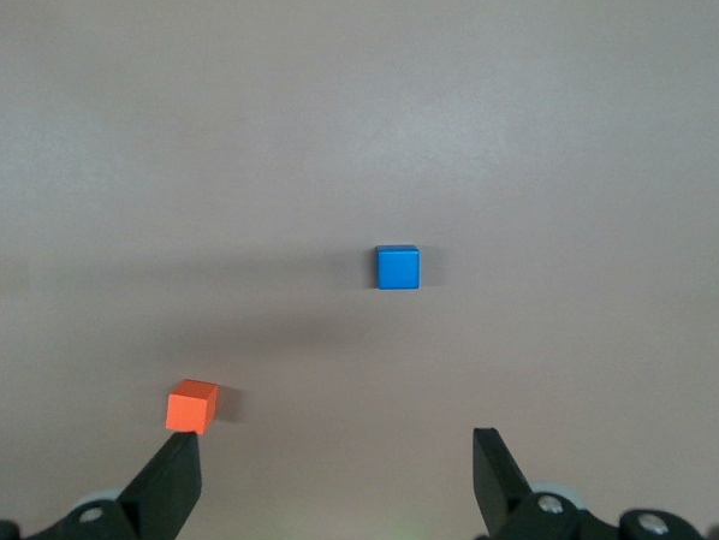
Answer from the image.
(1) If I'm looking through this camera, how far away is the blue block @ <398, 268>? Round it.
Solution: The camera is 0.57 metres from the blue block @ <398, 268>.
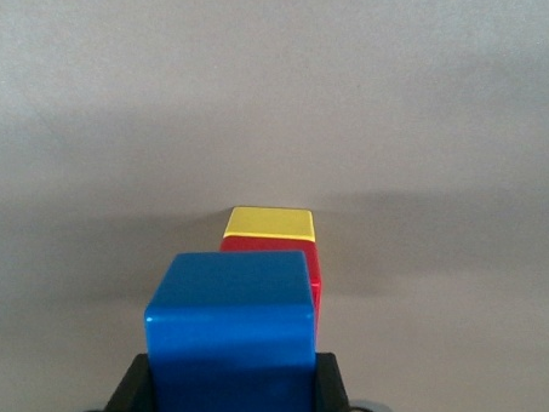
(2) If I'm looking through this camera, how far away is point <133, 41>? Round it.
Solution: The camera is 0.27 metres from point <133, 41>.
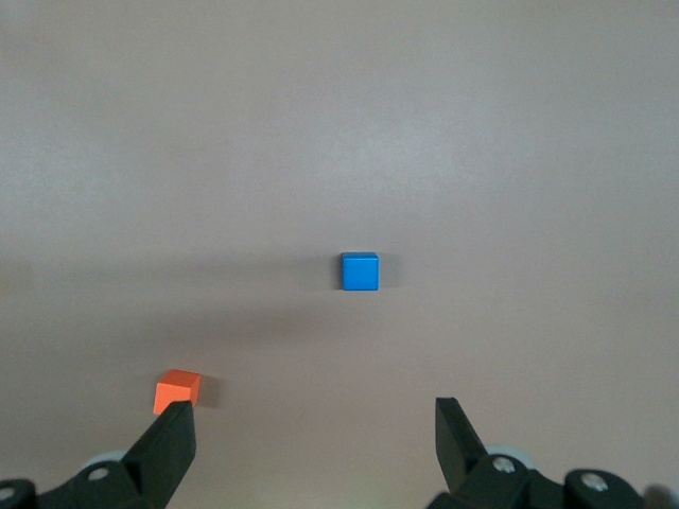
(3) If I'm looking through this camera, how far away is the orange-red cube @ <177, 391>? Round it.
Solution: The camera is 0.59 metres from the orange-red cube @ <177, 391>.
